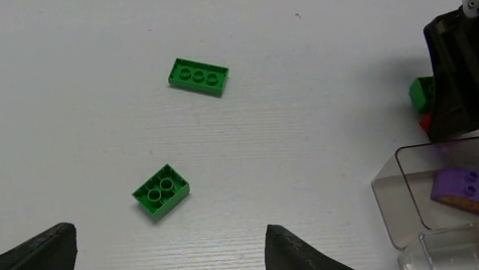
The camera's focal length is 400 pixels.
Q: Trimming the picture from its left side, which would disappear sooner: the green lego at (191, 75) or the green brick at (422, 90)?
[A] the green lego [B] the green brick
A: [A]
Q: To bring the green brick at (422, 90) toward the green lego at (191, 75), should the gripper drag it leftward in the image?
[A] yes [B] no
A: [A]
